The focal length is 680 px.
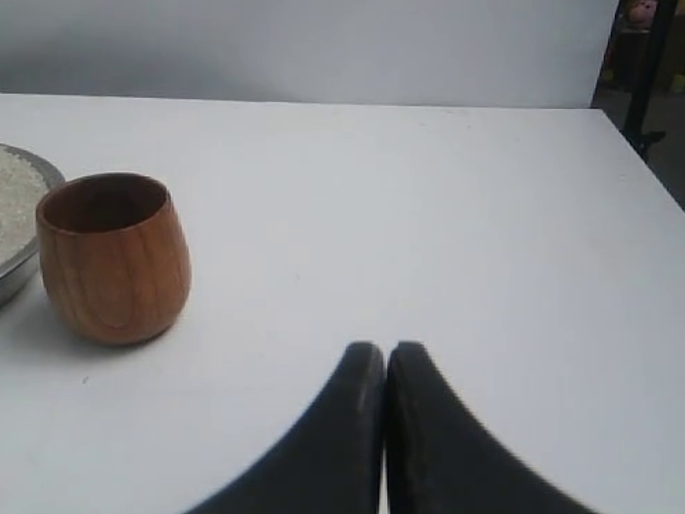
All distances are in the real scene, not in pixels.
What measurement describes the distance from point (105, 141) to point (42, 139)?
52 mm

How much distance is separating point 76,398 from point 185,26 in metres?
0.448

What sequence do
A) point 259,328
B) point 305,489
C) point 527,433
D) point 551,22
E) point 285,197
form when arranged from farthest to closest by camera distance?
point 551,22
point 285,197
point 259,328
point 527,433
point 305,489

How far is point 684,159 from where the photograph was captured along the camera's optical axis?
2.487 m

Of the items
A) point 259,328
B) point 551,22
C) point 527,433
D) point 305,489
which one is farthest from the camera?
point 551,22

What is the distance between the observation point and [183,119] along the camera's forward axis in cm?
64.8

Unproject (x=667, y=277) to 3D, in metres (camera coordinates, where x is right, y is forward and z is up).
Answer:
(0.222, 0.456, -0.014)

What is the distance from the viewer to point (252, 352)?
386 millimetres

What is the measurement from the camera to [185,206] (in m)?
0.515

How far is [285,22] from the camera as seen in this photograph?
0.670m

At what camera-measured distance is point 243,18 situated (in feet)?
2.206

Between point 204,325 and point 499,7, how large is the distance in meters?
0.438

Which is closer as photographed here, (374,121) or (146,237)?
(146,237)

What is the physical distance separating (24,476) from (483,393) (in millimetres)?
224

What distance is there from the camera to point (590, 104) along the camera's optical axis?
0.703 m

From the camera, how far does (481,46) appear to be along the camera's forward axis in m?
0.669

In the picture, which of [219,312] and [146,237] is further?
[219,312]

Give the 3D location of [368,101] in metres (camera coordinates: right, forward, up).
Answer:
(0.027, 0.706, 0.163)

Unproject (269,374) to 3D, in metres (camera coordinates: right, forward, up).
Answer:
(-0.039, 0.373, -0.063)

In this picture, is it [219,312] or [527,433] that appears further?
[219,312]

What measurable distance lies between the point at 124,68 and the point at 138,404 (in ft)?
1.545

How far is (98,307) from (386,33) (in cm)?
43.1

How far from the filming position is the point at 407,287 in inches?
17.28
